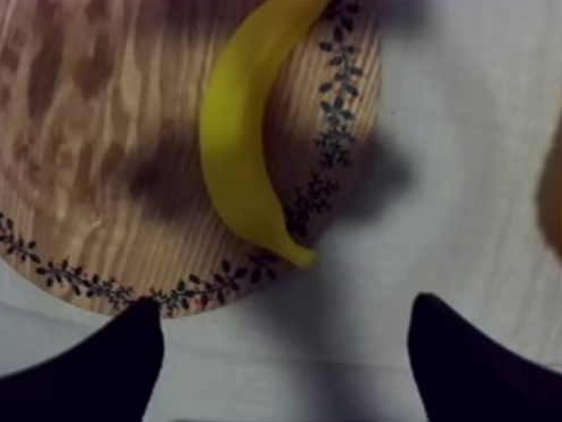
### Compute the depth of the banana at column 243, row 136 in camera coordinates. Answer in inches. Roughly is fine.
8

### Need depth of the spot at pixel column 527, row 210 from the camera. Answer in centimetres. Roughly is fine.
25

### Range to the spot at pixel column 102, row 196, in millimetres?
262

